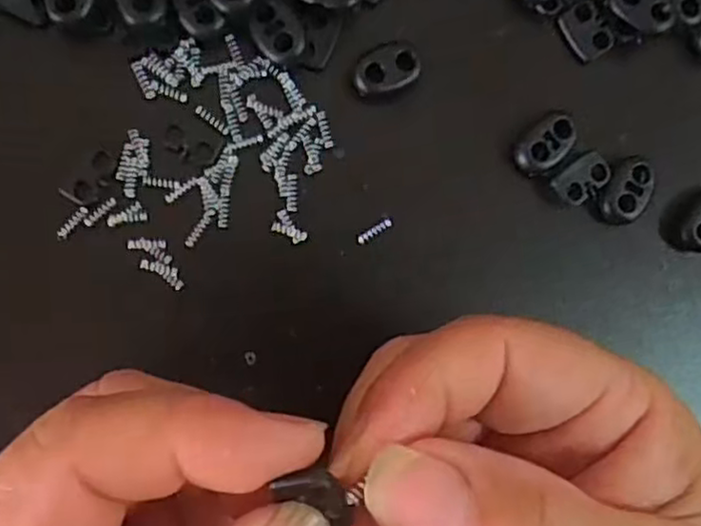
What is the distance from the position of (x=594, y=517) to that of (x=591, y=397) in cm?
2.5

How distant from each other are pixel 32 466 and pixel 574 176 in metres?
0.175

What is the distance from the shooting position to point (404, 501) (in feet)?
0.377

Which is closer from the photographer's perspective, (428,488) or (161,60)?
(428,488)

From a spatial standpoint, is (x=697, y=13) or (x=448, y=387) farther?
(x=697, y=13)

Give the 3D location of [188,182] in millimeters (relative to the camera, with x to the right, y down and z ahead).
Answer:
(-48, -24, 206)

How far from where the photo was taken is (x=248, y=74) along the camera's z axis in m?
0.211

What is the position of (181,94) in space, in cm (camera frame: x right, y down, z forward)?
(-5.1, -5.0, 20.8)

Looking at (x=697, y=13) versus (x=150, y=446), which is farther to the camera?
(x=697, y=13)

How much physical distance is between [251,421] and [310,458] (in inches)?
0.49

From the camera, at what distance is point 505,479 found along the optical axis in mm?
116

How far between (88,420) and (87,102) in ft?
0.419

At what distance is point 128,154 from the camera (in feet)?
0.669

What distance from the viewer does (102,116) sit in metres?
0.206

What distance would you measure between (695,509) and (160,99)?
6.79 inches

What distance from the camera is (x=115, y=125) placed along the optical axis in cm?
20.5

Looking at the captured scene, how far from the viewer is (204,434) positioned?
4.30 inches

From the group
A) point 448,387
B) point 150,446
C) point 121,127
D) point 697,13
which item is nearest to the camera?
point 150,446

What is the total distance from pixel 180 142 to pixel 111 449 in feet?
0.396

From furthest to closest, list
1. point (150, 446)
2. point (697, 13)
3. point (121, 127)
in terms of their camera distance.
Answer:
1. point (697, 13)
2. point (121, 127)
3. point (150, 446)

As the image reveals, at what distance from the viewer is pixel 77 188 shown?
0.202 metres

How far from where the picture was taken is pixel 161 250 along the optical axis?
20.5 centimetres

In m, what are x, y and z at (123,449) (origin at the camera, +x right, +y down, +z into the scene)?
(-0.036, 0.029, 0.106)
